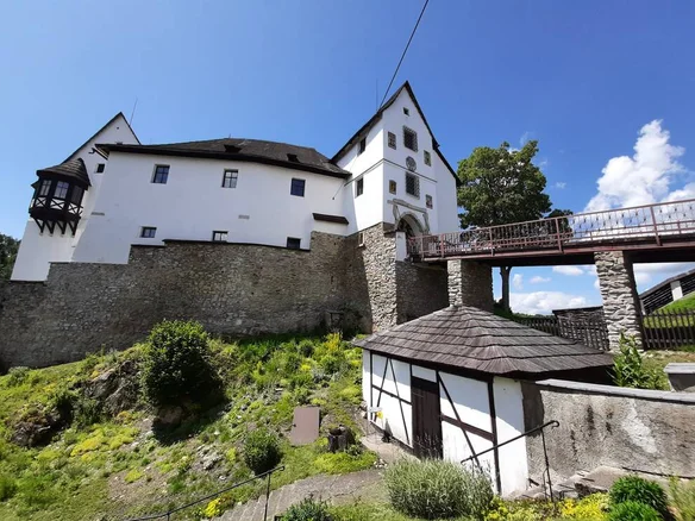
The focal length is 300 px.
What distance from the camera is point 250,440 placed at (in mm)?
7553

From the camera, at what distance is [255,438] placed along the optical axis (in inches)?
297

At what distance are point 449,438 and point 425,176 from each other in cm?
1714

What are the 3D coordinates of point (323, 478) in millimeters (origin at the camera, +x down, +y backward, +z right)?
(4781, -6487, -535)

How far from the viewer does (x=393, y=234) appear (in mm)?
16701

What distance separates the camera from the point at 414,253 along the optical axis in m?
16.7

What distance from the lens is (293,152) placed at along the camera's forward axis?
23.3 m

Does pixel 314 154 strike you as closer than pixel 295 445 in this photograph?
No

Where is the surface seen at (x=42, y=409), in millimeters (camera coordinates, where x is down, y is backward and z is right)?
(5640, -11196, -11557)

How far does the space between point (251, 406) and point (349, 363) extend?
3.99 m

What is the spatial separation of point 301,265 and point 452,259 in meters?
8.79

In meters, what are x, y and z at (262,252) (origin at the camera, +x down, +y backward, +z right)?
(-0.48, -17.41, -5.01)

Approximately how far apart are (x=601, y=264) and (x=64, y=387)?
21.2 meters

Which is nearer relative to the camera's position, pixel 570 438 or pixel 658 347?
pixel 570 438

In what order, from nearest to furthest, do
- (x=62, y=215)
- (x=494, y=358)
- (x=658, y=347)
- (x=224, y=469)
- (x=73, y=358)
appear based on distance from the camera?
(x=494, y=358), (x=224, y=469), (x=658, y=347), (x=73, y=358), (x=62, y=215)

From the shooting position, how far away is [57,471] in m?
8.98

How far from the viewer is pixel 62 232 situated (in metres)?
20.7

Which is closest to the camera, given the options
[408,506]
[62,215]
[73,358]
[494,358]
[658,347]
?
[408,506]

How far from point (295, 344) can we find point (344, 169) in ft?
43.4

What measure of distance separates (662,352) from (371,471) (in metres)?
9.64

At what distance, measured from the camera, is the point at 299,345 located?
14.6m

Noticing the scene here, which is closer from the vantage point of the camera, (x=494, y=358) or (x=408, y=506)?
(x=408, y=506)

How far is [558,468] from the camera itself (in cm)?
452
